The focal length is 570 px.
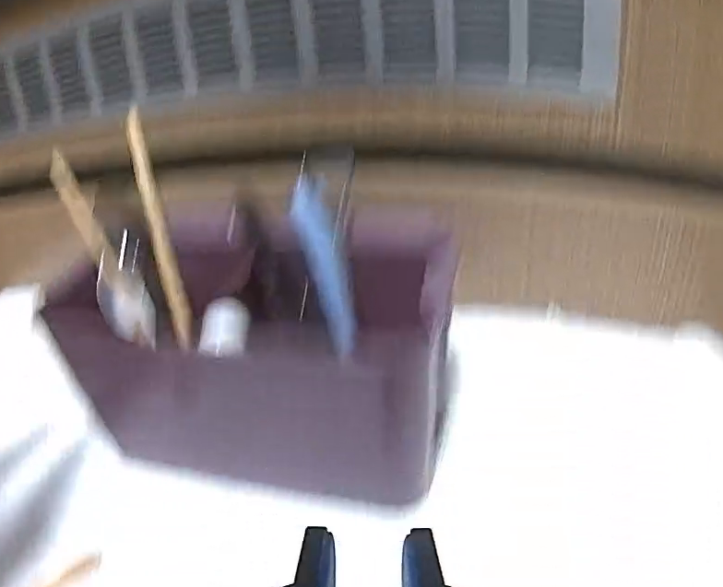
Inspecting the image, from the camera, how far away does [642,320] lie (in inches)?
13.14

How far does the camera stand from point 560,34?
0.848 feet

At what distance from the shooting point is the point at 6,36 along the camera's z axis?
319mm

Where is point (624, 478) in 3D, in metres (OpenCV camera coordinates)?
(0.130, 0.086, 0.246)

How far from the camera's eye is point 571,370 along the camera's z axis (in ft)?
1.028

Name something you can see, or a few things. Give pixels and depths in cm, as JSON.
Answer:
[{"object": "blue utensil", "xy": [325, 273], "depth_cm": 25.0}, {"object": "purple utensil holder", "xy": [278, 402], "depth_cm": 21.3}, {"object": "white table", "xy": [601, 466], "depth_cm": 25.4}]

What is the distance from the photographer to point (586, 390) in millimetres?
299

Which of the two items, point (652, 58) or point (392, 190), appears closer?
point (652, 58)

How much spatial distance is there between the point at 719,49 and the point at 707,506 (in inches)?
9.18

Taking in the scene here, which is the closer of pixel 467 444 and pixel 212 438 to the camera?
pixel 212 438

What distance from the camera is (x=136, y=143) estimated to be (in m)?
0.289

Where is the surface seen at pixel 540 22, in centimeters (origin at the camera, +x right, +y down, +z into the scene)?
(8.9, -14.2, 25.7)

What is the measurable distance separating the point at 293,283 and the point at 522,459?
141 millimetres

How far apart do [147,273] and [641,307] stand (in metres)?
0.291

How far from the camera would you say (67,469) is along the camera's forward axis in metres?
0.287

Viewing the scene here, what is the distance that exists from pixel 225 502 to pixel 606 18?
1.017ft

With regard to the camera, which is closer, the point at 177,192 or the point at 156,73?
the point at 156,73

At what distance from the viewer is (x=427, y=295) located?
209mm
